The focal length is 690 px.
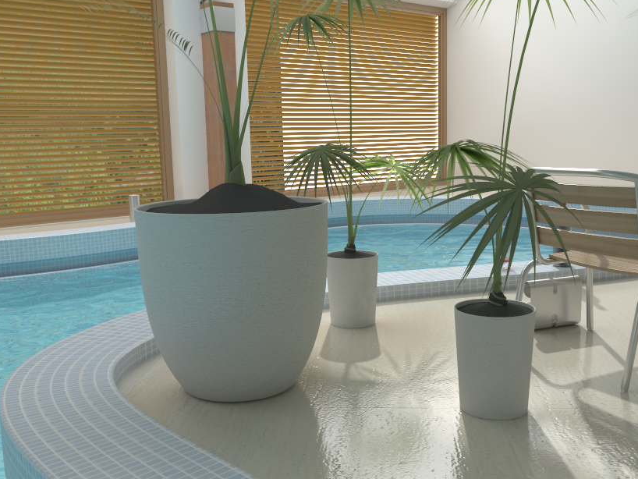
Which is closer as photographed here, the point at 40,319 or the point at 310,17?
the point at 310,17

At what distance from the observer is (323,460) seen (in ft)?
6.11

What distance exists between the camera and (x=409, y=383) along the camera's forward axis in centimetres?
243

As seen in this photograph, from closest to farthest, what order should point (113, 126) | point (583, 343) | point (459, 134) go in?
point (583, 343) → point (113, 126) → point (459, 134)

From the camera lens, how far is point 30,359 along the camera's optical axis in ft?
8.39

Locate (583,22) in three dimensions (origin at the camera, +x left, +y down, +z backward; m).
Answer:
(-3.80, -3.12, -9.98)

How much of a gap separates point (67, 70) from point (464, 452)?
742 centimetres

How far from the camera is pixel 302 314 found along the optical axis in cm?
224

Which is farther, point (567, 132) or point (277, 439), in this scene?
point (567, 132)

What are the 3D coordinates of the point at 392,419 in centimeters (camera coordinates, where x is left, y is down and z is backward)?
(-23, 55, -213)

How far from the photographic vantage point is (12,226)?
7552 mm

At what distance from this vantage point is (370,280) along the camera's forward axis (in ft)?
10.3

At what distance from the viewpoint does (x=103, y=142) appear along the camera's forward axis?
8.37 m

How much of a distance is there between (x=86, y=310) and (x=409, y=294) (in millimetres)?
2309

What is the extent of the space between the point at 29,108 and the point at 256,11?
344 cm

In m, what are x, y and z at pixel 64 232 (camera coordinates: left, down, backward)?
(2.32, -0.06, -6.28)

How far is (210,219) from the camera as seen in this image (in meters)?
2.06

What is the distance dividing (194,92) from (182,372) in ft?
22.3

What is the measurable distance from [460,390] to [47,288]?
13.9ft

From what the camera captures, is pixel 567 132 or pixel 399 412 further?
pixel 567 132

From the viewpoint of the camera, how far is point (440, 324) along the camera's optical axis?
3192mm

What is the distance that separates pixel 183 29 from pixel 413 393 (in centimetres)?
709

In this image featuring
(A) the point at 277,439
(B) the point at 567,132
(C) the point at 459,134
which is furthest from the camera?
(C) the point at 459,134
